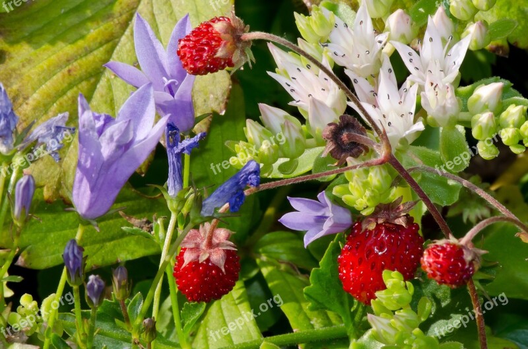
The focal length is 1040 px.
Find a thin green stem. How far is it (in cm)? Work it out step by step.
Position in the image: (158, 278)
Endpoints: (133, 333), (191, 222)
Apparent span = √((191 − 133)² + (333 − 222)²) = 125 px
Real span ≈ 1.8 cm
Distance = focal length × real span / apparent span = 1040 × 1.8 / 125 = 15.0 cm
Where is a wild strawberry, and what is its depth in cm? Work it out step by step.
Position in the image: (379, 250)
Endpoints: (346, 291), (412, 204)
Apparent span = √((412 − 346)² + (291 − 204)²) = 109 px
Real span ≈ 1.7 cm
Distance = focal length × real span / apparent span = 1040 × 1.7 / 109 = 16.2 cm
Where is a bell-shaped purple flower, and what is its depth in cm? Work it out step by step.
Position in the image: (112, 150)
Endpoints: (79, 213), (149, 84)
Apparent span = √((149 − 79)² + (213 − 84)²) = 147 px
Real span ≈ 2.1 cm
Distance = focal length × real span / apparent span = 1040 × 2.1 / 147 = 14.9 cm
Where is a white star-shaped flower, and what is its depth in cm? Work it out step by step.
Position in the image: (389, 105)
Endpoints: (350, 70), (413, 140)
Apparent span = √((413 − 350)² + (140 − 70)²) = 94 px
Real span ≈ 1.5 cm
Distance = focal length × real span / apparent span = 1040 × 1.5 / 94 = 16.6 cm
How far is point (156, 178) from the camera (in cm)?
20.9
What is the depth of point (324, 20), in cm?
16.7
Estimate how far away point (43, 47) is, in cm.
19.8
